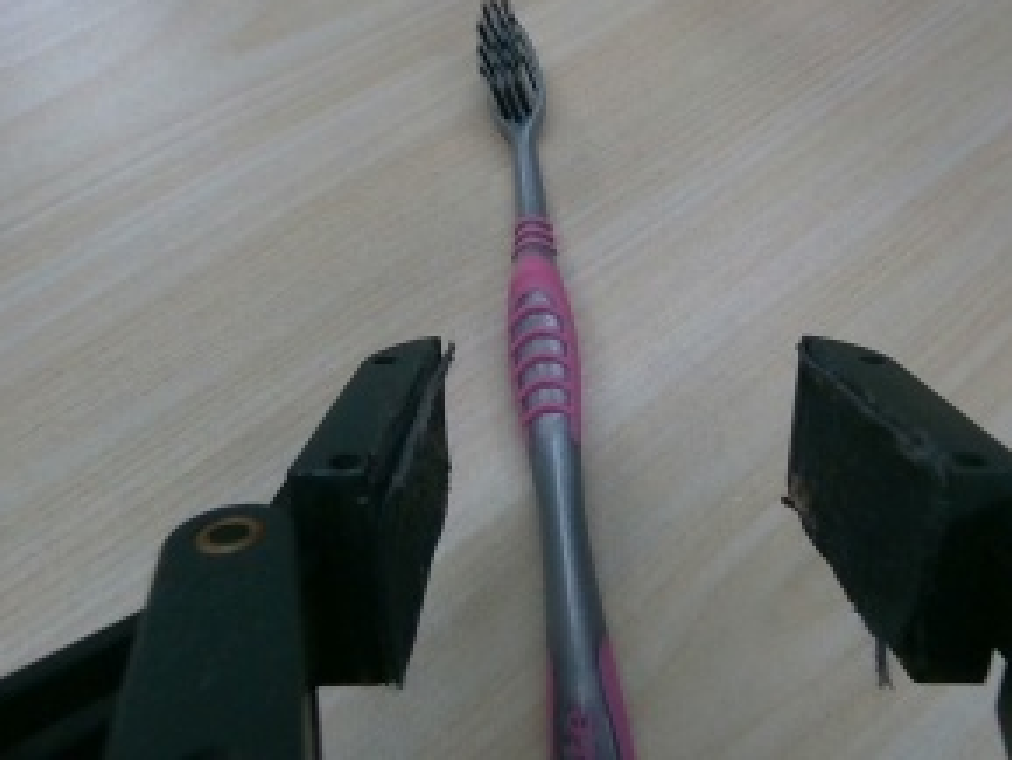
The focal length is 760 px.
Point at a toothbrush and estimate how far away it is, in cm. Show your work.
Pixel: (558, 429)
Edge pixels: (517, 384), (580, 376)
Span in pixels = √((580 - 517)² + (384 - 376)²) = 64 px
Physical span ≈ 1.2 cm
Depth = focal length · physical span / span in pixels = 760 · 1.2 / 64 = 14.2 cm
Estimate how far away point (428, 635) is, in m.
0.125
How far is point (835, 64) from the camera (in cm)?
18.4
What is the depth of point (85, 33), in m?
0.188
